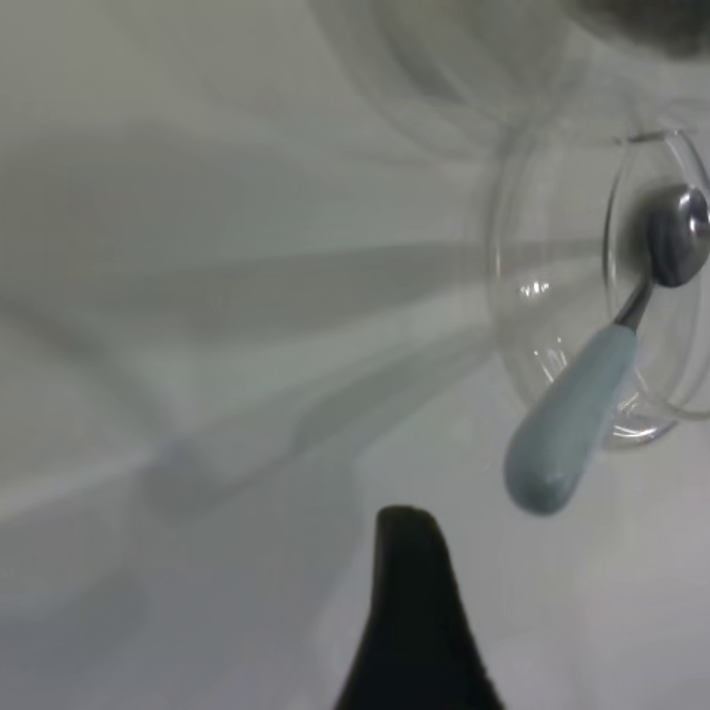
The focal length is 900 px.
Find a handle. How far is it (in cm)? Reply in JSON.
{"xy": [559, 435], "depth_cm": 14.8}
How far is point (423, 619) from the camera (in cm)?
9.5
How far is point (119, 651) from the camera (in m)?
0.158
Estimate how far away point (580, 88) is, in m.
0.231
